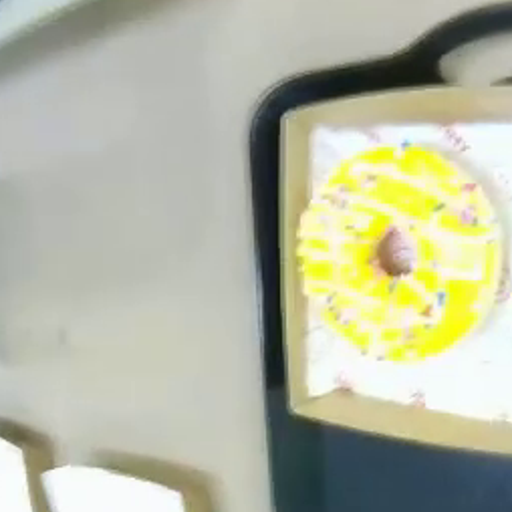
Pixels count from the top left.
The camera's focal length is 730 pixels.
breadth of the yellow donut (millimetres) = 89
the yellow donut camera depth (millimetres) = 305
